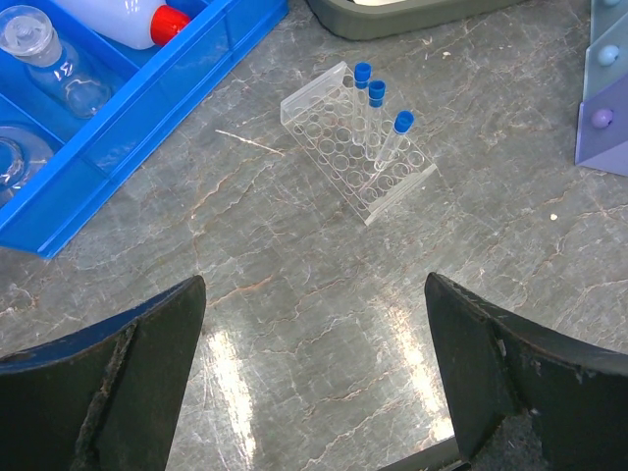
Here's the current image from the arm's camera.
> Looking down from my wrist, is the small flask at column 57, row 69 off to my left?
yes
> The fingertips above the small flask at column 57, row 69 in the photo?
no
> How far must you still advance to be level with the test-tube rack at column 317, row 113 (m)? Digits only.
0.242
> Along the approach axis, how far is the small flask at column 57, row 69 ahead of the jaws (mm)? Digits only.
209
